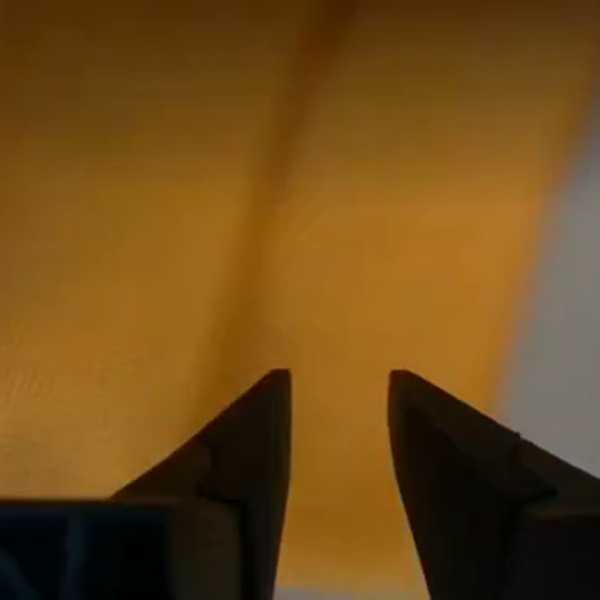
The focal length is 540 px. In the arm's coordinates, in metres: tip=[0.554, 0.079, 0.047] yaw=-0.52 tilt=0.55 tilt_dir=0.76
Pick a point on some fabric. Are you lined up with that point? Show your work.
Fabric: at (120, 202)
Where the gripper would land: (313, 399)
Gap right in the image ≈ -0.053 m
Gap up in the image ≈ 0.052 m
Image right, in the arm's axes = (cos(yaw), sin(yaw)) = (cos(-0.52), sin(-0.52)) = (0.868, -0.497)
Image up, in the arm's axes = (-sin(yaw), cos(yaw)) = (0.497, 0.868)
Move = gap right * image right + gap up * image up = -0.053 * (0.868, -0.497) + 0.052 * (0.497, 0.868) = (-0.020, 0.071) m
Goal = tip + move = (0.554, 0.079) + (-0.020, 0.071) = (0.534, 0.150) m
Distance to move = sqrt((-0.020)^2 + 0.071^2) = 0.074 m
Lined up (within 0.02 m)? 0.074 >= 0.02, so no
